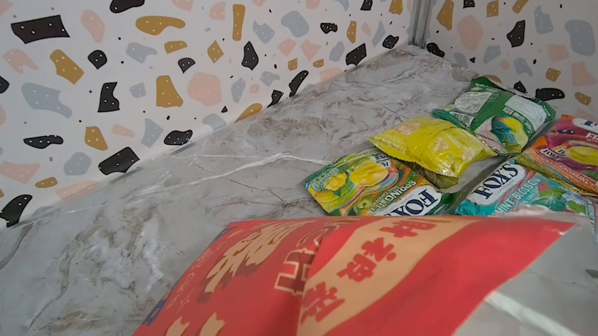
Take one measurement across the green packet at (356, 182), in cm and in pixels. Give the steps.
True span ≈ 15.9 cm
Opposite edges: (304, 182), (429, 182)
Span in the image = 429 - 304 = 125 px
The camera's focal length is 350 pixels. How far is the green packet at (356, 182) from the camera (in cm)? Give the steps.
Depth = focal length × true span / span in the image = 350 × 15.9 / 125 = 44.5 cm
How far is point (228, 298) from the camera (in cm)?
16.0
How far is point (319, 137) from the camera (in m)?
0.550
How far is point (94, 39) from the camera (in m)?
0.446
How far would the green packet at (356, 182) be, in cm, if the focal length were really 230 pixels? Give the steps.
Depth = focal length × true span / span in the image = 230 × 15.9 / 125 = 29.3 cm
